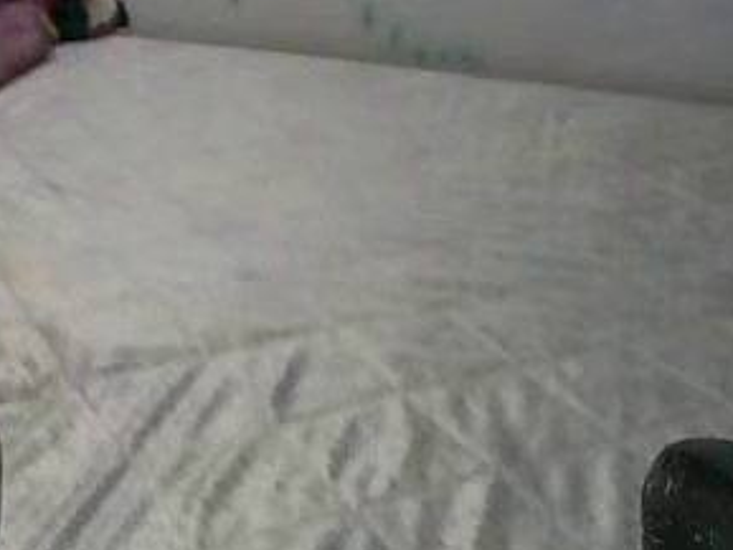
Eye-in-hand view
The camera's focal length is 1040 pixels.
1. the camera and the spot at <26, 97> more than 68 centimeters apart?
yes
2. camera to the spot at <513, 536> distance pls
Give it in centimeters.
55.4 centimeters
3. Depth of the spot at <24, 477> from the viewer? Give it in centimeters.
56.1 centimeters
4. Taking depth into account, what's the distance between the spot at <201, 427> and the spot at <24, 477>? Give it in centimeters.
11.3 centimeters
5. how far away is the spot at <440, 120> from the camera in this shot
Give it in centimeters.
119.8 centimeters
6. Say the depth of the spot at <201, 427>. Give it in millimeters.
620 millimeters
